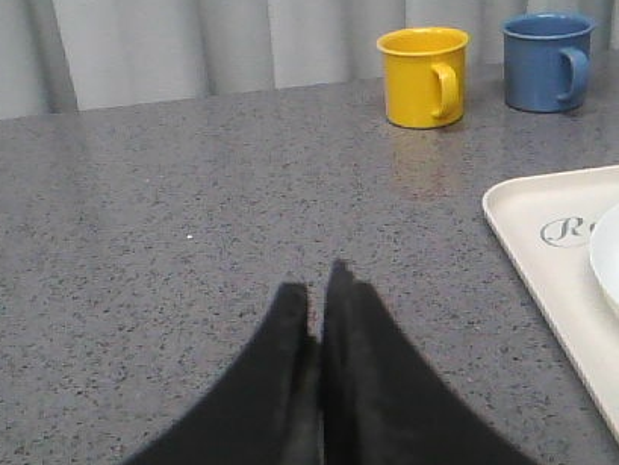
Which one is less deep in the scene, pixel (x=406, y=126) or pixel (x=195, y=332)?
Pixel (x=195, y=332).
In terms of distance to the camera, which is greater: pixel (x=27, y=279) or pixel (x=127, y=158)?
Pixel (x=127, y=158).
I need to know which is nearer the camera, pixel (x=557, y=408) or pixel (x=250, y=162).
Pixel (x=557, y=408).
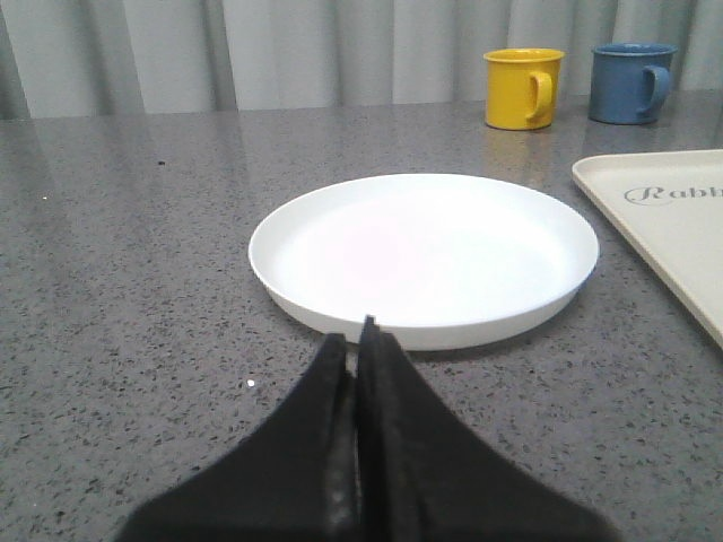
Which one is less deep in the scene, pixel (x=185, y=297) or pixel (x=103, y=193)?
Pixel (x=185, y=297).
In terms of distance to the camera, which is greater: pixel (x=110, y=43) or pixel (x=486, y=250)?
Pixel (x=110, y=43).
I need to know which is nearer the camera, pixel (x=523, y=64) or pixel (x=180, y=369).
Pixel (x=180, y=369).
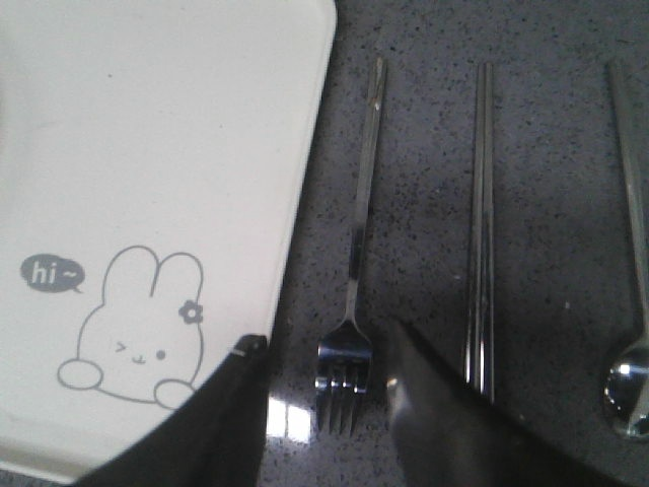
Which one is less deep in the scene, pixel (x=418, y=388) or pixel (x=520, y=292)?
Pixel (x=418, y=388).
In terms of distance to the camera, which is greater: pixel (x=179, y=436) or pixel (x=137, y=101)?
Pixel (x=137, y=101).
